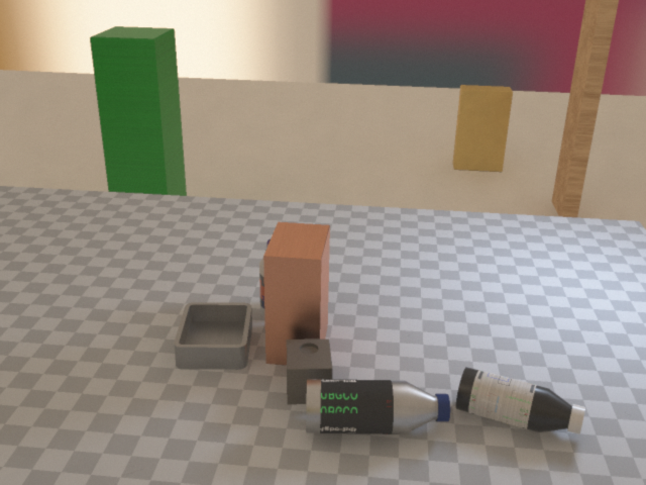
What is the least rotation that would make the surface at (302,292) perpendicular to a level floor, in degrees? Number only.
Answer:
0
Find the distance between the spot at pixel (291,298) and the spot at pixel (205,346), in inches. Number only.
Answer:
4.9
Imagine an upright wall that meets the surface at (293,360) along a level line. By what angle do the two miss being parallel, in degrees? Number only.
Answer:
90
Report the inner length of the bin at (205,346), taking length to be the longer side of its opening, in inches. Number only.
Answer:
3.7
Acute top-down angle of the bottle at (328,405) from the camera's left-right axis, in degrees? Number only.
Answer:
0
